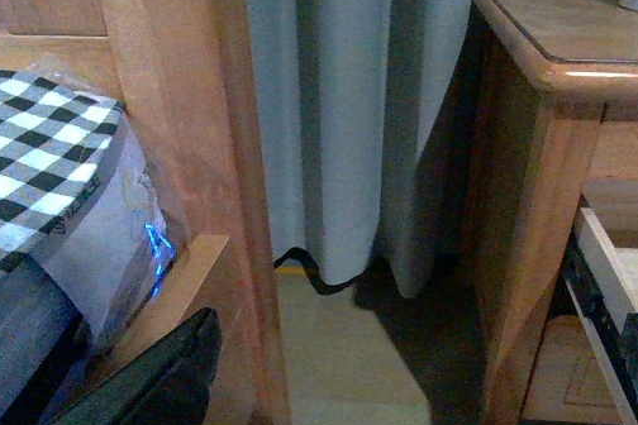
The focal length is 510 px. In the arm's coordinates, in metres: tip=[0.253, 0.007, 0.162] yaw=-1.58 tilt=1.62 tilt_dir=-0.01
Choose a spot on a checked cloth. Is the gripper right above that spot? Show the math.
Checked cloth: pixel (39, 135)
Spot straight below the gripper: below the picture
Offset right in the picture ≈ -0.165 m
Offset up in the picture ≈ 0.147 m
Picture right, in the arm's axes = (cos(yaw), sin(yaw)) = (cos(-1.58), sin(-1.58)) = (-0.009, -1.000)
Picture up, in the arm's axes = (-sin(yaw), cos(yaw)) = (1.000, -0.009)
Move = offset right × picture right + offset up × picture up = -0.165 × (-0.009, -1.000) + 0.147 × (1.000, -0.009) = (0.148, 0.164) m
New position = tip + move = (0.253, 0.007) + (0.148, 0.164) = (0.401, 0.171) m
Distance to move = √(0.148² + 0.164²) = 0.221 m
Lined up (within 0.02 m)? 0.221 ≥ 0.02, so no
